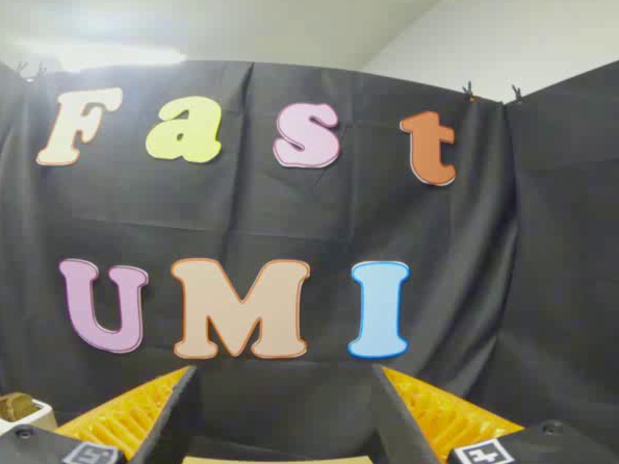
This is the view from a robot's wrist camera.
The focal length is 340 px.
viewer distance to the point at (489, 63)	1198 mm
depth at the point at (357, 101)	1034 mm
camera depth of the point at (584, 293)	740 mm
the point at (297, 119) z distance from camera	988 mm
